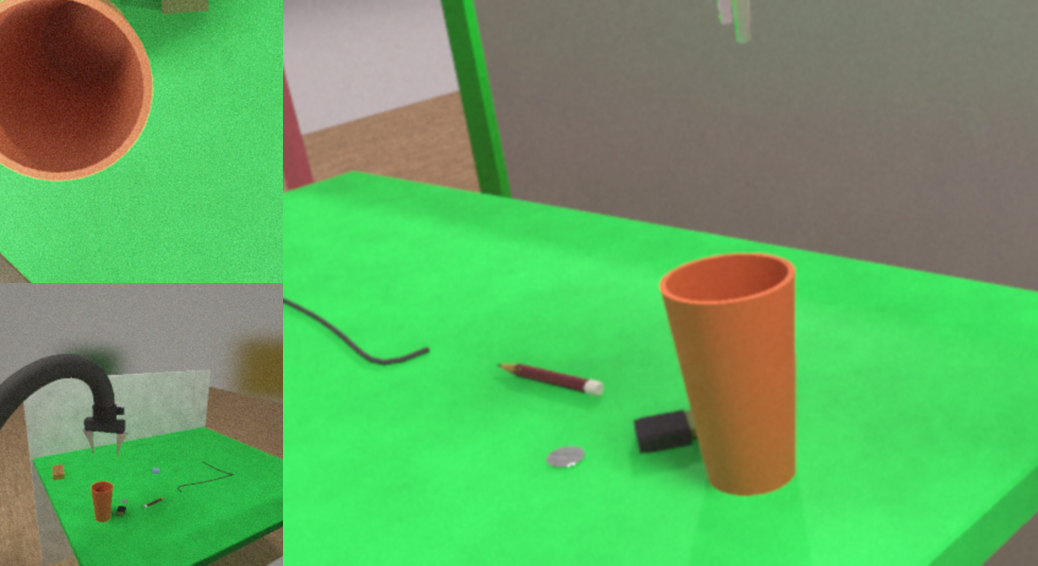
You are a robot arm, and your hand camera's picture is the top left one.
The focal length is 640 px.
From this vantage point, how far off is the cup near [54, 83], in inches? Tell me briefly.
In this image, the depth of the cup near [54, 83] is roughly 12.0 in.
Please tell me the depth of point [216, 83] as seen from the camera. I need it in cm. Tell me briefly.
Measured from the camera, point [216, 83] is 32.7 cm away.
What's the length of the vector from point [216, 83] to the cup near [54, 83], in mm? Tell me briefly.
The vector from point [216, 83] to the cup near [54, 83] has a length of 83 mm.
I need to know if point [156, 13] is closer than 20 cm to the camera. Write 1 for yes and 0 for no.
0
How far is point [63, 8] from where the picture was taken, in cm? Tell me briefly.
In camera coordinates, point [63, 8] has a depth of 31.1 cm.
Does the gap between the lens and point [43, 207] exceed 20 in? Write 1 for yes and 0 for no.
0
